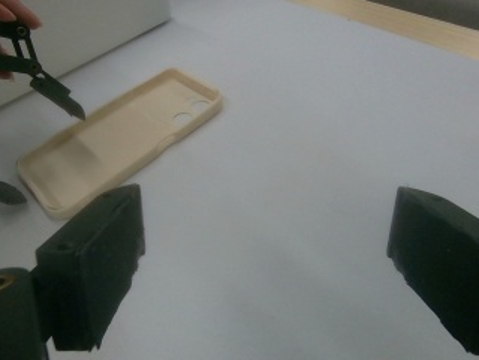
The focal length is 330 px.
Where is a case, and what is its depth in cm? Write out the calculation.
Position in the image: (121, 135)
Edges: (33, 194), (204, 82)
Size in pixels = sqrt((204 - 33)^2 + (194 - 82)^2) = 204 px
Real size: about 17.2 cm
Depth = focal length * real size / size in pixels = 330 * 17.2 / 204 = 27.8 cm
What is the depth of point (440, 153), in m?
0.235
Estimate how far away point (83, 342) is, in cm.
6.8
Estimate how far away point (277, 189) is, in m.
0.231
